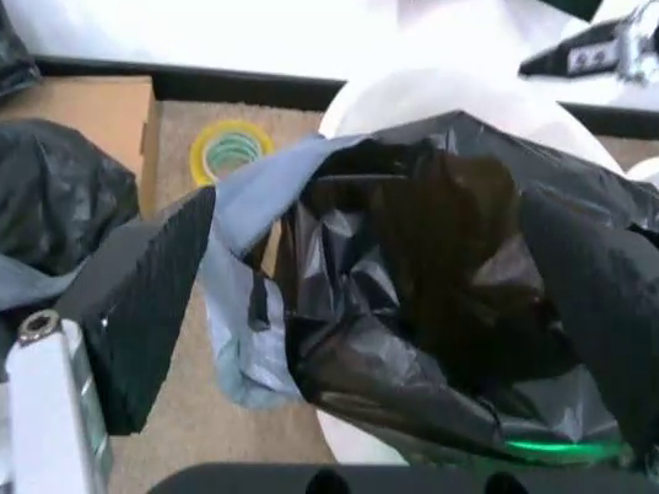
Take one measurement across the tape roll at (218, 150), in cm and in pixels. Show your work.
Real span ≈ 11.3 cm
Endpoints: (190, 166), (259, 128)
Apparent span = sqrt((259 - 190)^2 + (166 - 128)^2) = 79 px
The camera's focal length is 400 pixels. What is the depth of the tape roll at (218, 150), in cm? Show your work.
Distance from the camera = focal length * real span / apparent span = 400 * 11.3 / 79 = 57.2 cm
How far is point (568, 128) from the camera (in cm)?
35.9
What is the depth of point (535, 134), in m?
0.375
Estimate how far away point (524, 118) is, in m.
0.376
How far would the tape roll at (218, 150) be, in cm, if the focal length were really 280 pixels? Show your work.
Distance from the camera = focal length * real span / apparent span = 280 * 11.3 / 79 = 40.1 cm
